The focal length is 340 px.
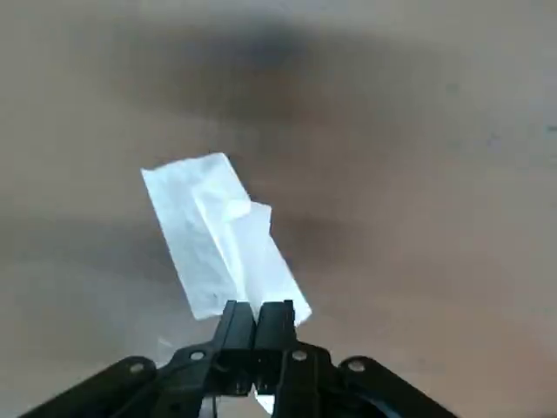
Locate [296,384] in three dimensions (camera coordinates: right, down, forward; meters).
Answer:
(0.004, 0.044, 0.086)

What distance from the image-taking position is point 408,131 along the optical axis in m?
0.172

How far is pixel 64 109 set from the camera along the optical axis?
0.523 ft

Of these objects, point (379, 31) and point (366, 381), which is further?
point (379, 31)

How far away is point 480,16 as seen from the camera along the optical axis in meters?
0.148

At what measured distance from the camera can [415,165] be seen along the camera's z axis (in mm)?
181

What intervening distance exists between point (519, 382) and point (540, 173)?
0.195 meters

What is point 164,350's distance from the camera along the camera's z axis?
0.795 feet

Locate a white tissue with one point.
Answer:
(222, 232)

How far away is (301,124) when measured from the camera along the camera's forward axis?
0.168 meters

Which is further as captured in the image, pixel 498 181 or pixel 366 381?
pixel 498 181

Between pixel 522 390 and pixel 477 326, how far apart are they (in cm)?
10.0

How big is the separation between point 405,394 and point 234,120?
5.26 inches

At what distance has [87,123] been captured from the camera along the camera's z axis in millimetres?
163

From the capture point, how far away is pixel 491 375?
0.272 m

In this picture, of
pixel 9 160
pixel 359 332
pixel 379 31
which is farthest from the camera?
pixel 359 332

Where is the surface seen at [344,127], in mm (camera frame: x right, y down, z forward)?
(32, -43, 170)

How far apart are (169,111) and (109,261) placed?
10.2cm
